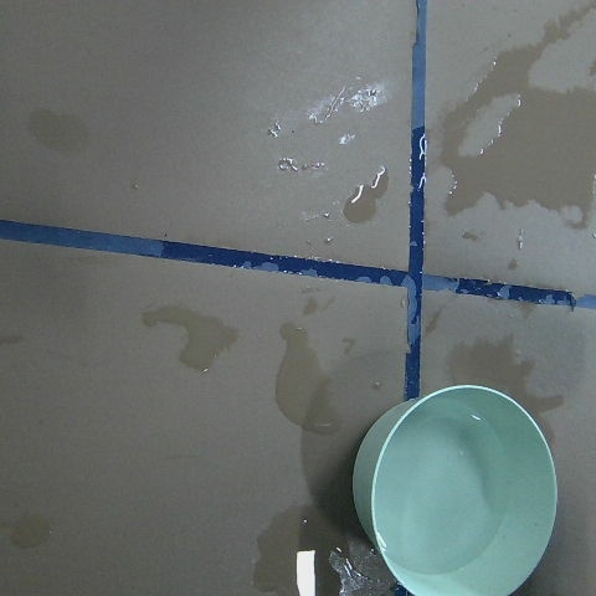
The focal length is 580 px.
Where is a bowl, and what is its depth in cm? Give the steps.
Location: (456, 484)
Opposite edges: (353, 490), (555, 490)
Apparent size = 555 - 353 = 202 px
True size ≈ 11.9 cm
Distance from the camera = focal length * true size / apparent size = 580 * 11.9 / 202 = 34.2 cm
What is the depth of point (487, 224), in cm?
38.7
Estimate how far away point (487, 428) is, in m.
0.351
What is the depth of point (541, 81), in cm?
41.2
